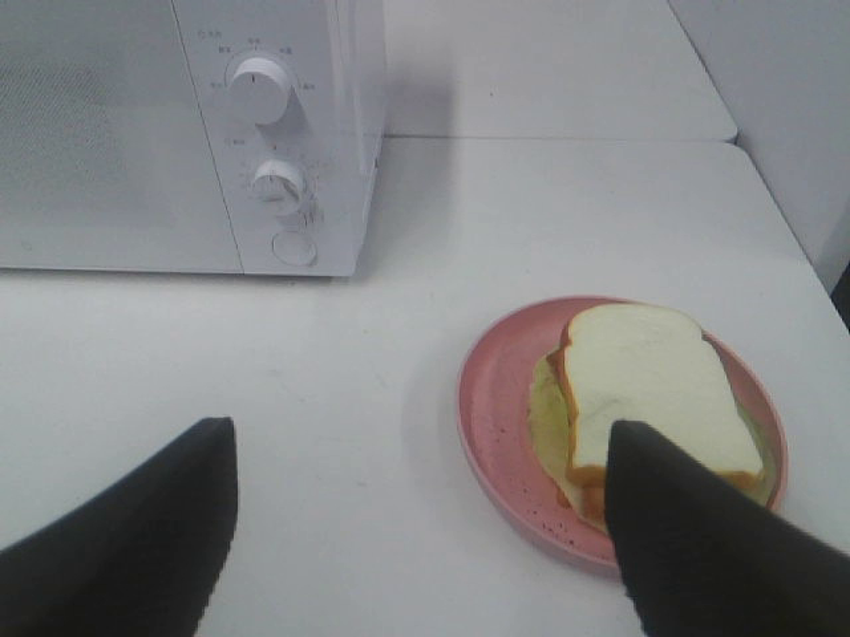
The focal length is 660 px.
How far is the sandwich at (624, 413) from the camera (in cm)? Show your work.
True size ≈ 12.7 cm
Opposite edges: (530, 430), (732, 395)
Size in pixels = √((732 − 530)² + (430 − 395)²) = 205 px
Distance from the camera = focal length × true size ÷ size in pixels = 660 × 12.7 ÷ 205 = 40.9 cm
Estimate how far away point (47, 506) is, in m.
0.426
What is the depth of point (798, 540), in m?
0.080
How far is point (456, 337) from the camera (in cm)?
52.3
